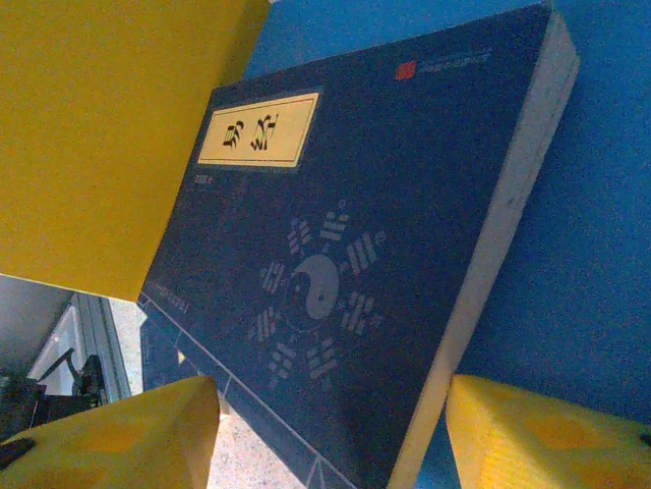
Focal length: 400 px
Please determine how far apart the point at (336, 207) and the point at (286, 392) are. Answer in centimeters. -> approx. 5.4 cm
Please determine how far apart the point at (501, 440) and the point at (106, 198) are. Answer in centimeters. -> approx. 20.4 cm
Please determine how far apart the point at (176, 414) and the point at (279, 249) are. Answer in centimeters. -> approx. 6.8 cm
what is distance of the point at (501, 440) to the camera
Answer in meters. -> approx. 0.067 m
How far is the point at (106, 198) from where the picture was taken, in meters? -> approx. 0.201 m
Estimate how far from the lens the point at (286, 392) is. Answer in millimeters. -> approx. 110 mm
